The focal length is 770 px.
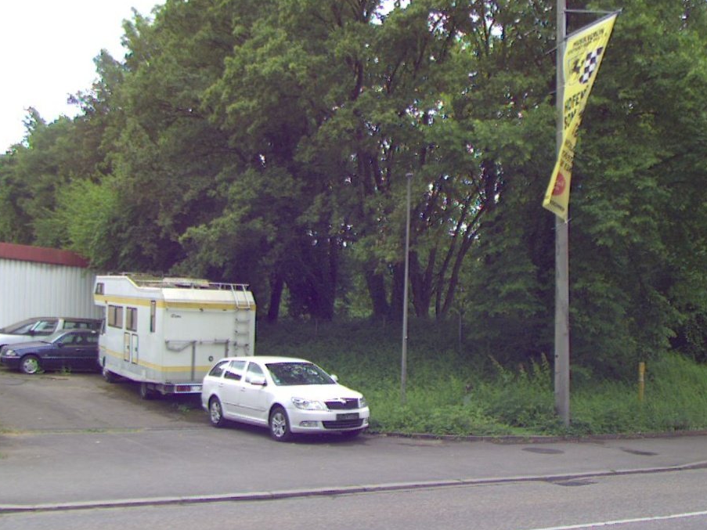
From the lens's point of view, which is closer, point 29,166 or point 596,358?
point 596,358

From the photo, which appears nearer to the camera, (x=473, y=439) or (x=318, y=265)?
(x=473, y=439)

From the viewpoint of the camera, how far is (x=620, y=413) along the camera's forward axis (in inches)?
662

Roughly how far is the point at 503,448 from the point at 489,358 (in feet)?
22.1

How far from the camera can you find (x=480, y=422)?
14.7 meters

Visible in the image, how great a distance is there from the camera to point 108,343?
21191 mm

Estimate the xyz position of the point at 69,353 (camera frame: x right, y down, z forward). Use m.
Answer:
(-9.10, 2.71, 24.15)

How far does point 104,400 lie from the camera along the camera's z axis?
17.5 m

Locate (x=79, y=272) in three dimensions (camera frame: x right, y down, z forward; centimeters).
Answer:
(-1041, 26, 2899)

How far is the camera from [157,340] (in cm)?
1763

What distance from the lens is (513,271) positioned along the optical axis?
17.8 metres

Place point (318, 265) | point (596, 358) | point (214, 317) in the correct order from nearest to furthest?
point (214, 317) < point (596, 358) < point (318, 265)

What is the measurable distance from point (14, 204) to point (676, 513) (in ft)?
181

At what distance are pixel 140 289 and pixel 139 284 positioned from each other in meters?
0.13

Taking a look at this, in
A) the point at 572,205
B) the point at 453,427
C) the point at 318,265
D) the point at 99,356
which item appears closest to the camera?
the point at 453,427

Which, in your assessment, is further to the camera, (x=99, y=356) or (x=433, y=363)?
(x=99, y=356)

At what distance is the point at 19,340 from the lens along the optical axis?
23476 millimetres

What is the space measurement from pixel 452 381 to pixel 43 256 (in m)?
17.9

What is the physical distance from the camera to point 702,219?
60.8 ft

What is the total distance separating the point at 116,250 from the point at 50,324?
337 centimetres

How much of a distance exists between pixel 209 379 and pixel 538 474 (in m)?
7.76

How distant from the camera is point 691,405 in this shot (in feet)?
60.6

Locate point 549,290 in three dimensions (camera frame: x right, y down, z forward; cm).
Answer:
(453, 58, 1816)
